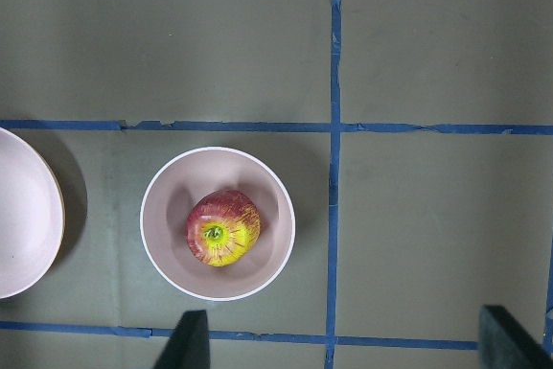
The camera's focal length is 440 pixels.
fingertip-to-bowl at 271,215 distance - 32.8 cm
the apple at 223,228 distance along gripper axis - 25.2 cm
the apple at 223,228 lateral displacement from the jaws - 9.1 cm to the left
